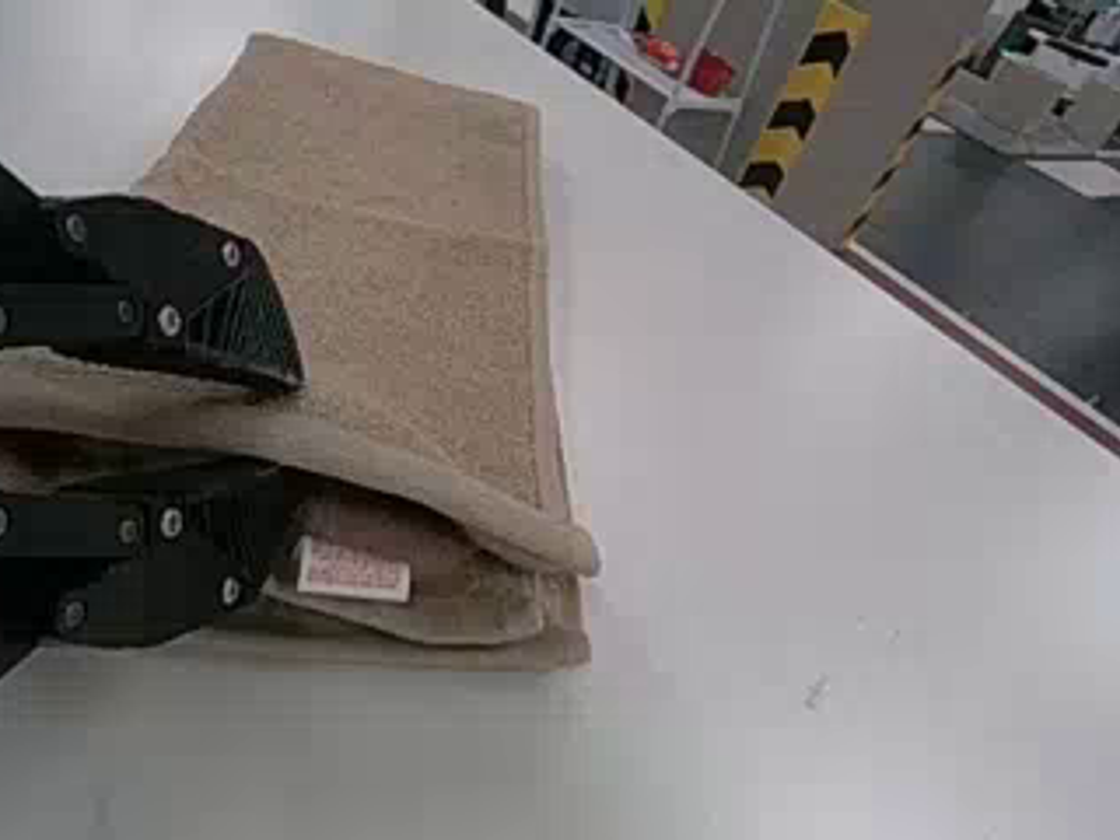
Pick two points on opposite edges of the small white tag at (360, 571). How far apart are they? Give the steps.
True size ≈ 2.7 cm
Edge pixels: (303, 564), (407, 577)
Apparent size = √((407 - 303)² + (577 - 564)²) = 105 px
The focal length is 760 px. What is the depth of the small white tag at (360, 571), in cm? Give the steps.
Distance = focal length · true size / apparent size = 760 · 2.7 / 105 = 19.5 cm
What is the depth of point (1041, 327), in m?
3.10
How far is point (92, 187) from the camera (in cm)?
32.5
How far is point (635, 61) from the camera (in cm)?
215.2
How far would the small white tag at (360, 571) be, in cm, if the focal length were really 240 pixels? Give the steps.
Distance = focal length · true size / apparent size = 240 · 2.7 / 105 = 6.2 cm
